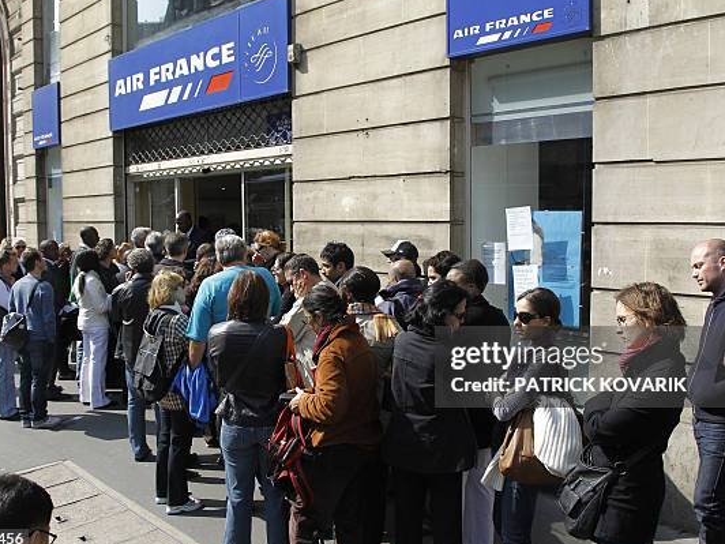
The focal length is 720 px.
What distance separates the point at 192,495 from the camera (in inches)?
214

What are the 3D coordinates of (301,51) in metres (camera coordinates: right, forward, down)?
(-0.72, 8.52, -2.60)

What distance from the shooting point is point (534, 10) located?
19.5ft

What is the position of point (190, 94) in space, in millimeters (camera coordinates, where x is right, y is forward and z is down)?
(-2517, 10537, -2586)

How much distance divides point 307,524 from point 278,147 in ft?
20.3

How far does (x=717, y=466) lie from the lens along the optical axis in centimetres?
390

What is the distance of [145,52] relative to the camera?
11.6 m

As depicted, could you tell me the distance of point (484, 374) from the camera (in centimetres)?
382

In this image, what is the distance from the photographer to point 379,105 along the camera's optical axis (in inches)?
299

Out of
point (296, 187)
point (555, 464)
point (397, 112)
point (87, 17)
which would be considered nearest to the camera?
point (555, 464)

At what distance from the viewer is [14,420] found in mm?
7443

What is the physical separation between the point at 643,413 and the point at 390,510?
253 centimetres

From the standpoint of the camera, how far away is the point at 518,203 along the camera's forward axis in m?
6.69

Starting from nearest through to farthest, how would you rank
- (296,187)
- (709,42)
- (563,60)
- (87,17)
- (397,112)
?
(709,42) → (563,60) → (397,112) → (296,187) → (87,17)

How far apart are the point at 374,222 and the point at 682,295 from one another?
11.4ft

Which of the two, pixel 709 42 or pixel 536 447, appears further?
pixel 709 42

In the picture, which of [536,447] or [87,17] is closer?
[536,447]

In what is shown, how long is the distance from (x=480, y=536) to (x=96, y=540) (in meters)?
2.47

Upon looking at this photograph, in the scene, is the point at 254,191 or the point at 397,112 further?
the point at 254,191

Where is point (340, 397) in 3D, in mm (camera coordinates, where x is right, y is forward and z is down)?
(-112, 3597, 624)

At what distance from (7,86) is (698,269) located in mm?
18031

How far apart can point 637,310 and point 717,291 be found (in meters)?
1.01

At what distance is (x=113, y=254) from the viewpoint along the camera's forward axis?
26.9 ft
